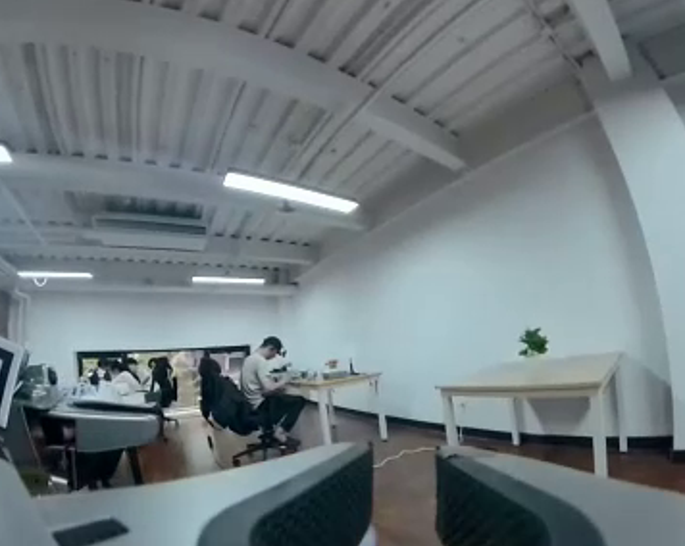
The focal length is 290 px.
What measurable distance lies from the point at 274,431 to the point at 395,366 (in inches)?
61.73

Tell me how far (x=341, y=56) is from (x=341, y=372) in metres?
2.88

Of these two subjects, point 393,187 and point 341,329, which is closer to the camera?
point 393,187

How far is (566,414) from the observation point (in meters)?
1.63

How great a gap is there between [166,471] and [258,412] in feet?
3.67

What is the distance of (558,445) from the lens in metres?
1.63

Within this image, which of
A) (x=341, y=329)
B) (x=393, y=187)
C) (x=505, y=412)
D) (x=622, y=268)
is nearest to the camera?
(x=622, y=268)

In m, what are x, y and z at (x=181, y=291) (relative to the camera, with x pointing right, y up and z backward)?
(-2.872, -0.273, -5.076)

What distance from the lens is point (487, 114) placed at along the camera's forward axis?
224.2 cm

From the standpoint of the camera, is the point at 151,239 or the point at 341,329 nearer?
the point at 151,239

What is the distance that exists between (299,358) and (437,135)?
4.56 meters

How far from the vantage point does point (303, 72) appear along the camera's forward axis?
1.71 metres

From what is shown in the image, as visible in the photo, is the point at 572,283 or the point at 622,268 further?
the point at 572,283

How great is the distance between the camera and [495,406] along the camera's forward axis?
2.16 metres

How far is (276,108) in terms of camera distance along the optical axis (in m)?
2.27

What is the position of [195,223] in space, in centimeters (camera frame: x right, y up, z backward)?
(-186.5, 63.7, -365.3)

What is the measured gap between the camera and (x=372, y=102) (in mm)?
1977

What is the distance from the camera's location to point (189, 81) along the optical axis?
6.250 feet

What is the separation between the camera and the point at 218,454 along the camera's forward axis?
2.77 meters

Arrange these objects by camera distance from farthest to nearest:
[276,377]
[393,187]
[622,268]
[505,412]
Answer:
[393,187], [276,377], [505,412], [622,268]

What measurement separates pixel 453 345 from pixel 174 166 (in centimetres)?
329.9

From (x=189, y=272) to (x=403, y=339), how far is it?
3.94 metres

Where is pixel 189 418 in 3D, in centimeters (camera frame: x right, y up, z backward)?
(-286.5, -251.9, -477.9)
